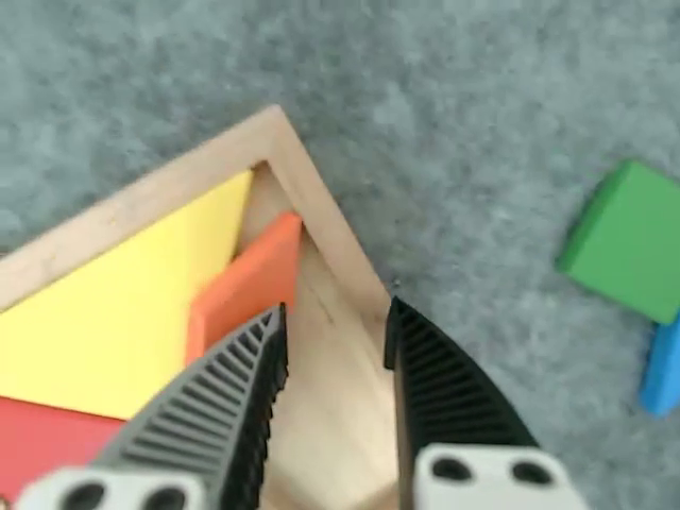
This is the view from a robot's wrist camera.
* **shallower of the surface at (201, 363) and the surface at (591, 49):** The surface at (201, 363).
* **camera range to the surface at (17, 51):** 119 mm.
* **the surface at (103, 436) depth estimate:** 123 mm.
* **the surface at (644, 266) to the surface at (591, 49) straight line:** 62 mm.
